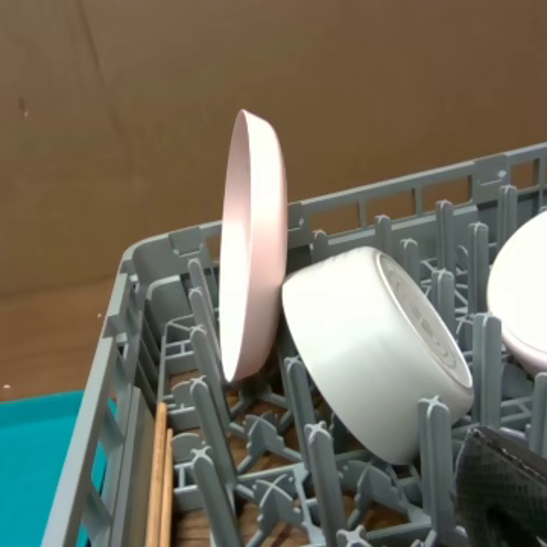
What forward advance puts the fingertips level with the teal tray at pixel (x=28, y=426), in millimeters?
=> 248 mm
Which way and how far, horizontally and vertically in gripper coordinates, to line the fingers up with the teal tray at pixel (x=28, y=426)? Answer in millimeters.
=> left 163 mm and down 218 mm
